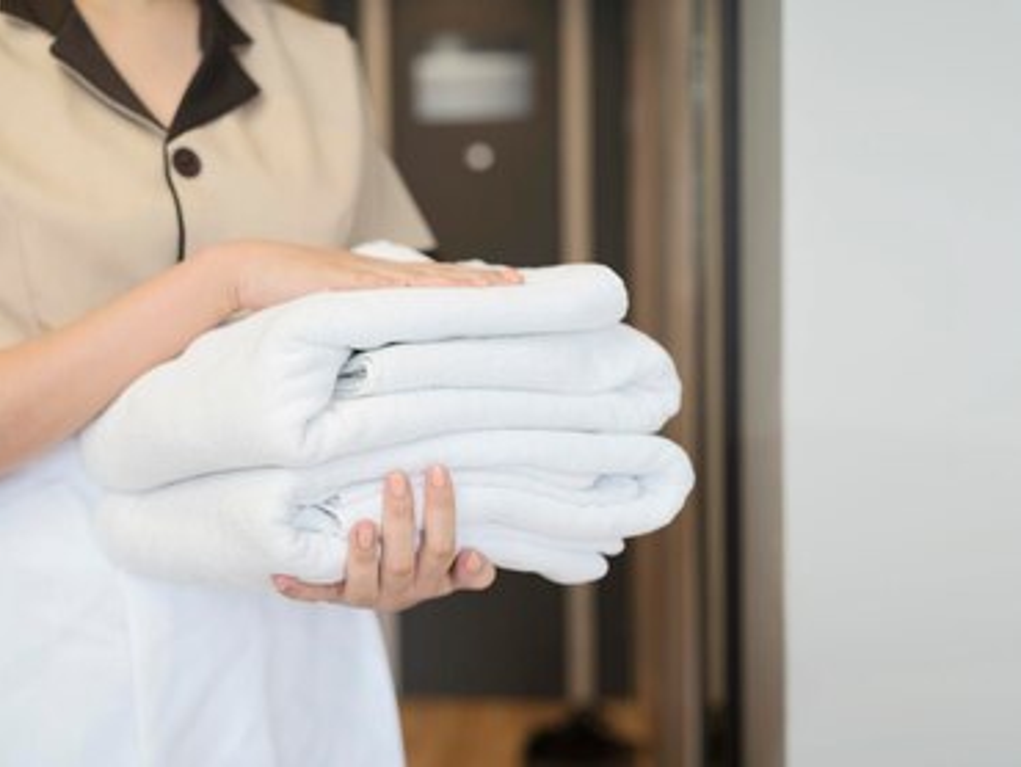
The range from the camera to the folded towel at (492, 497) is 72 cm.
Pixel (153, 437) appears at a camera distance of 70 cm.
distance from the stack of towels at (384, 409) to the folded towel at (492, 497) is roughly 8 cm
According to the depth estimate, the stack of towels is 67 cm from the camera.
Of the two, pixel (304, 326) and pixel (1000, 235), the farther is pixel (1000, 235).
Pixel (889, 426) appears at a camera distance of 88 cm.
